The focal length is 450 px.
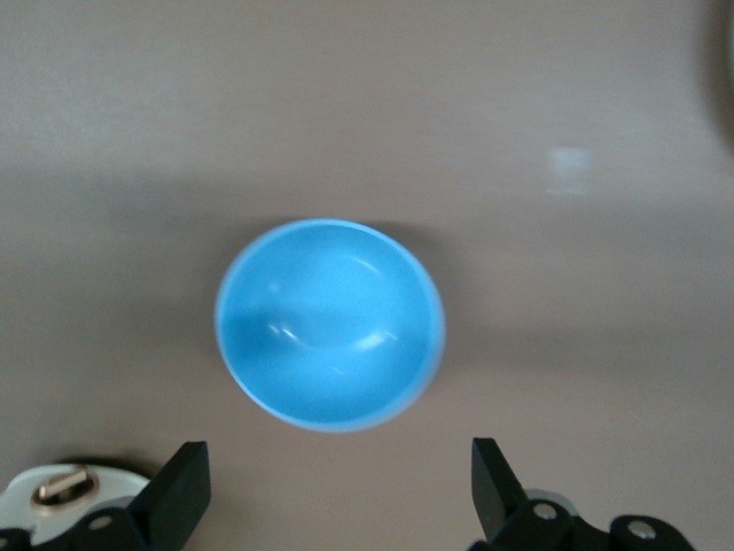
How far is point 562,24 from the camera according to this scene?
0.899 ft

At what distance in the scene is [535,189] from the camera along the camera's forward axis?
0.983 feet

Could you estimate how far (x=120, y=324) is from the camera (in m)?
0.326

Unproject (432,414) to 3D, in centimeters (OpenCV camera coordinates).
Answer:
(4.8, 10.4, 34.3)

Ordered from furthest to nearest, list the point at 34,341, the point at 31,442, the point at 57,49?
the point at 31,442
the point at 34,341
the point at 57,49

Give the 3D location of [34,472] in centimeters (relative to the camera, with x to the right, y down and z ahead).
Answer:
(-25.2, 14.4, 33.1)

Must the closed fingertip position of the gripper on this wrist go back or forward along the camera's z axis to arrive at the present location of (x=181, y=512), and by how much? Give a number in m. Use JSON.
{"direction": "back", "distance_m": 0.036}

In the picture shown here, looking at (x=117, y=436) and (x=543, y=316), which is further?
(x=117, y=436)

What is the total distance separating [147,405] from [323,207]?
0.681 feet

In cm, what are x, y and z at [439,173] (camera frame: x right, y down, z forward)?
(4.6, -7.1, 29.8)

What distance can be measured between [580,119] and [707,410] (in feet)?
0.804

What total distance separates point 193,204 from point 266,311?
0.293 feet

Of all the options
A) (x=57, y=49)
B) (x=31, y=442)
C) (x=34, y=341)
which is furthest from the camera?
(x=31, y=442)

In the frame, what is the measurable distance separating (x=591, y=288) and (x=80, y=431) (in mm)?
405

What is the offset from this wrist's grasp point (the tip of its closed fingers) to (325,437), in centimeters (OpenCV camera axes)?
(-2.5, 6.2, 18.6)

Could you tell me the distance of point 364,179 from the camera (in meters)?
0.299

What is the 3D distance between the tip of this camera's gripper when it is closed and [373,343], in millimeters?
148

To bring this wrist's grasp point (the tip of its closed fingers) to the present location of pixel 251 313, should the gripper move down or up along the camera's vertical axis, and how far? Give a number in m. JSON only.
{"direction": "up", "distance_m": 0.041}

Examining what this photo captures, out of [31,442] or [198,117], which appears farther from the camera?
[31,442]

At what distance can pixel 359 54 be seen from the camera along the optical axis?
27.9cm

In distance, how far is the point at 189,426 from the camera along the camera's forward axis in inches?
13.68

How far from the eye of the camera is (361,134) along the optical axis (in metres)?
0.292

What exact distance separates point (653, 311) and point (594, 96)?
0.158 metres

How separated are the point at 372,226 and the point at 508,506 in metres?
0.219

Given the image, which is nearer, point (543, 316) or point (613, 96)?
point (613, 96)

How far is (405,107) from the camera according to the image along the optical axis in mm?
287

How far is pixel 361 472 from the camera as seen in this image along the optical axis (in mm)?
357
